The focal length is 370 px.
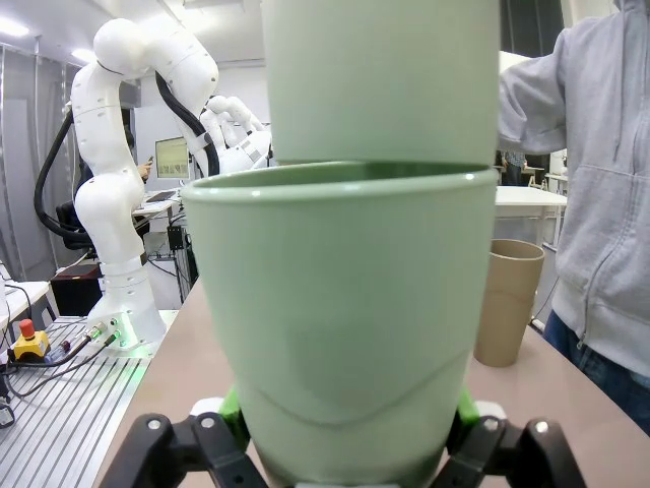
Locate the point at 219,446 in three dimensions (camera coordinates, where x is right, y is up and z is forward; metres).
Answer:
(-0.026, -0.047, 0.080)

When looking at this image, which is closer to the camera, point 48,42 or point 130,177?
point 130,177

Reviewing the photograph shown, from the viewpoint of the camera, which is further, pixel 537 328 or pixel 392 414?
pixel 537 328

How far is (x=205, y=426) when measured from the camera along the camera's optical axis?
8.8 centimetres

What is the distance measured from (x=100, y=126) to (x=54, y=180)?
4.315m

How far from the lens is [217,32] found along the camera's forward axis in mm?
3938

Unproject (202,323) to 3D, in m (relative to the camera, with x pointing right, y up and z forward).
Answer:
(-0.215, -0.117, 0.607)

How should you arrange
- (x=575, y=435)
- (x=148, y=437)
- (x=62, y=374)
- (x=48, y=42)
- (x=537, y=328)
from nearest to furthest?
(x=148, y=437) → (x=575, y=435) → (x=62, y=374) → (x=537, y=328) → (x=48, y=42)

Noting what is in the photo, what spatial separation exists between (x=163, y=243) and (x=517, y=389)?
101.62 inches

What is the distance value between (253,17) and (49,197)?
333.0 cm

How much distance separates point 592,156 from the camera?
41.4 cm

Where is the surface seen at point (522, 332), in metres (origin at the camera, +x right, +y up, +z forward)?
(0.265, -0.102, 0.433)

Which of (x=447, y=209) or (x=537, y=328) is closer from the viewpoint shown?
(x=447, y=209)

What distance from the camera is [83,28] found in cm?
290.9

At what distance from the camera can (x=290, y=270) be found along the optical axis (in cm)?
5.7

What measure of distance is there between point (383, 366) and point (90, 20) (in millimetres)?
4567

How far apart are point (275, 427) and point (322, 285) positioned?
42 mm

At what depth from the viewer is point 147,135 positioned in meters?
5.428

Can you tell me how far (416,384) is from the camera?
0.070 meters

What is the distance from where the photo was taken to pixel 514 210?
1.801 metres

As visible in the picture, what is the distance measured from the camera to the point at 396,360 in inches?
2.56

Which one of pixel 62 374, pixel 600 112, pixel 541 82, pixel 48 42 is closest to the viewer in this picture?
pixel 600 112

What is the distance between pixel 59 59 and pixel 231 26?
7.645ft
